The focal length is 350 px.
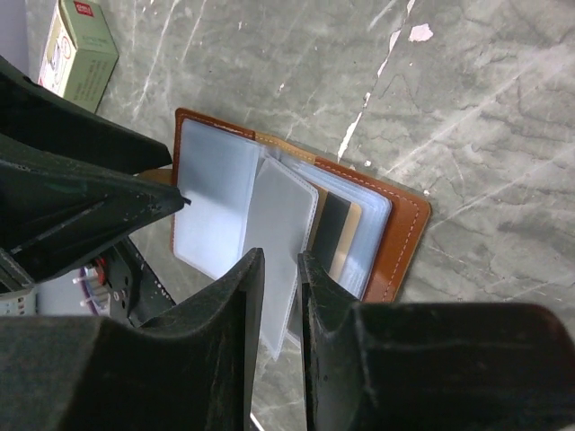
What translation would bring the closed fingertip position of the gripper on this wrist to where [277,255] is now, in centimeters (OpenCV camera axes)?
(-0.6, 0.6, 4.2)

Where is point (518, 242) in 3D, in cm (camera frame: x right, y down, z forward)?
(7.8, 1.0, 12.1)

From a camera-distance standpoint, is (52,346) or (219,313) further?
(219,313)

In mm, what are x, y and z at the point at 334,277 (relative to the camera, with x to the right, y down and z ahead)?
(20, 31, 172)

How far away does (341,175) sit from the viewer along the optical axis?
0.163 meters

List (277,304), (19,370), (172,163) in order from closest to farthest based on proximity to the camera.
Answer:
(19,370), (277,304), (172,163)

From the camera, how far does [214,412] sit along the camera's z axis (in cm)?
6.6

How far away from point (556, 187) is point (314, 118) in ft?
0.333

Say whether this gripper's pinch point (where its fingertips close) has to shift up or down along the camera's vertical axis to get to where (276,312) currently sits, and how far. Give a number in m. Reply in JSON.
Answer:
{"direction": "down", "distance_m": 0.041}

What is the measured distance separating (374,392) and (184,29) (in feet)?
0.829

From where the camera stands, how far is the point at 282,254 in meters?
0.189

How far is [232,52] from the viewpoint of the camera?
0.202m

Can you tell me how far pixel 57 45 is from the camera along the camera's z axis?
0.293 metres

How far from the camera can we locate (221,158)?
0.689ft

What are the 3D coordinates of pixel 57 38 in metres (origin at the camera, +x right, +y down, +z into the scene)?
(-0.196, -0.145, 0.289)

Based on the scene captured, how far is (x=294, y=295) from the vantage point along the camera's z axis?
0.623 ft

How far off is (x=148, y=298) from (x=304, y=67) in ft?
0.879

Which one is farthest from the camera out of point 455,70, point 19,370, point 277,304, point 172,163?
point 172,163

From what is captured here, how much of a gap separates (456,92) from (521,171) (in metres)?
0.036

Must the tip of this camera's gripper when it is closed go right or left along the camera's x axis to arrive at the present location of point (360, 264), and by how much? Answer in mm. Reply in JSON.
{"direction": "right", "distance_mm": 33}

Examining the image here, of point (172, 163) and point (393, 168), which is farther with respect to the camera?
point (172, 163)

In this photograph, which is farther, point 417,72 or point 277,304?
point 277,304

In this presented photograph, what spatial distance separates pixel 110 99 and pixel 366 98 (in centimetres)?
26.8

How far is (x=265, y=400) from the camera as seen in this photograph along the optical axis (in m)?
0.240

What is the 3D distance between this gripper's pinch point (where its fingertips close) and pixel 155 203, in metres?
0.084

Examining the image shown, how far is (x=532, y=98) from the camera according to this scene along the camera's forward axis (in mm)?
112

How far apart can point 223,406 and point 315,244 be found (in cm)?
11.1
